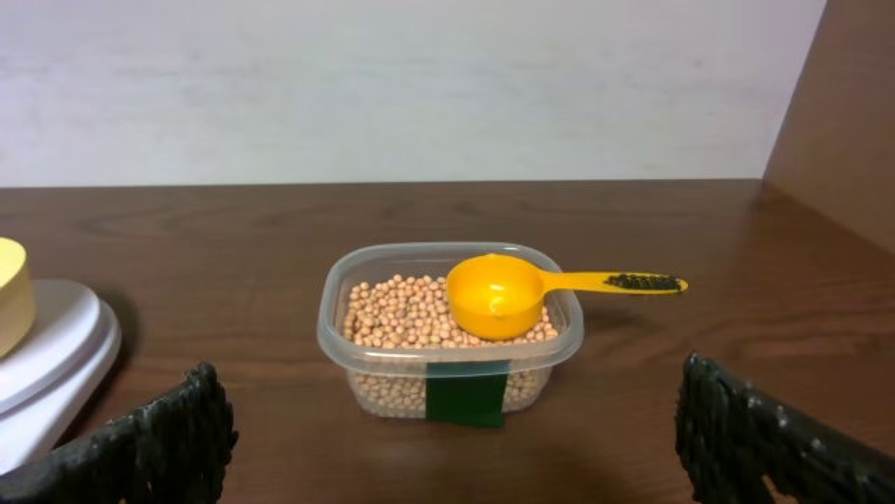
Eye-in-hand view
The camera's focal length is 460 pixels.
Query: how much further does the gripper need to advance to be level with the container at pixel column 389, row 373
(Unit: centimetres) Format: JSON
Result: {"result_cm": 11.9}
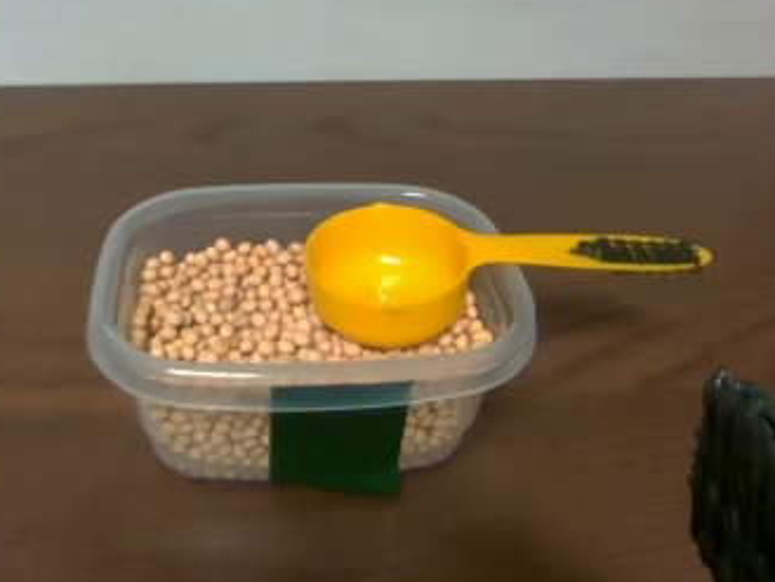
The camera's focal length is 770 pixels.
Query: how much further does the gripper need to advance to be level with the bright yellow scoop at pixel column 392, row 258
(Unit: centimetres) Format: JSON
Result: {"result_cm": 20.3}
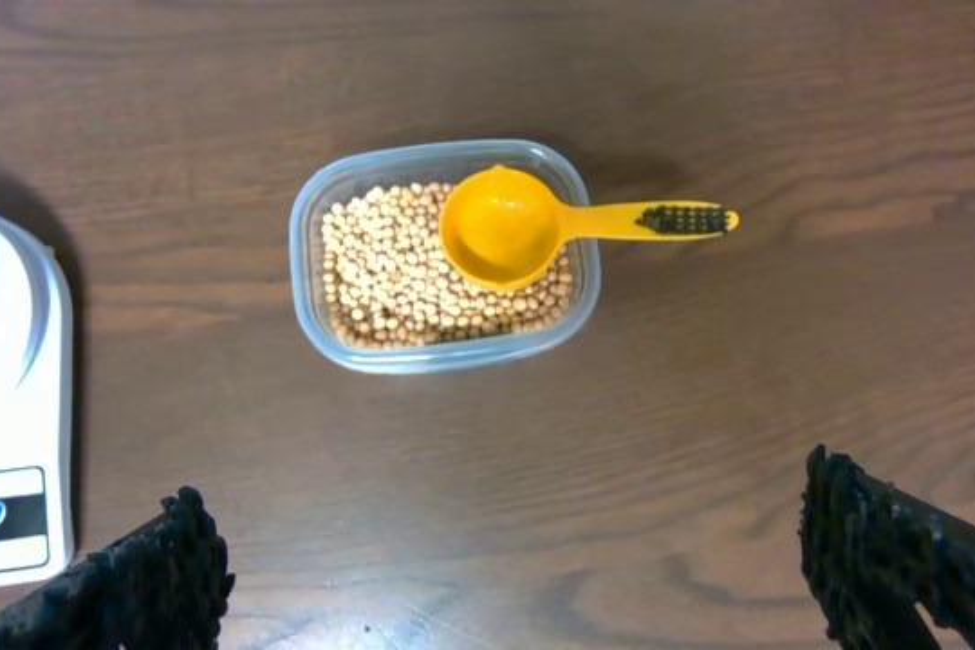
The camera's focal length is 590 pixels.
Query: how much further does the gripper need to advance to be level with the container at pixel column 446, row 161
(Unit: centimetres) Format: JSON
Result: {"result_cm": 25.7}
